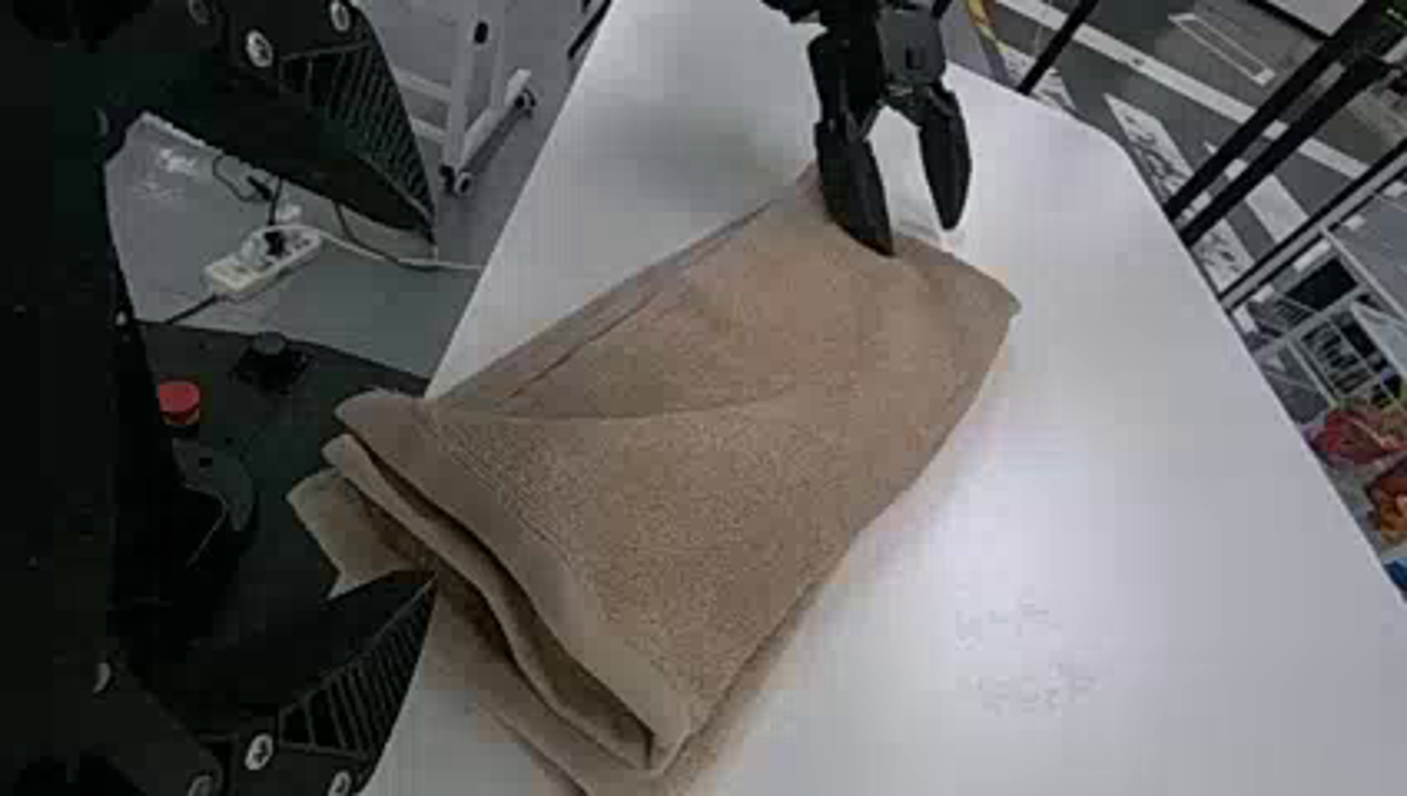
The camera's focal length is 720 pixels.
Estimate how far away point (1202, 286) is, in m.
0.668
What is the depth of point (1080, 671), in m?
0.330
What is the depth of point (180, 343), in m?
0.778
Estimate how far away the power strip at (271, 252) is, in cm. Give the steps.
Physical span ~ 18.8 cm
Endpoints: (212, 292), (306, 230)
Span in the image = sqrt((306 - 212)**2 + (292 - 230)**2) = 113 px
Depth = focal length * physical span / span in the image = 720 * 18.8 / 113 = 119.8 cm
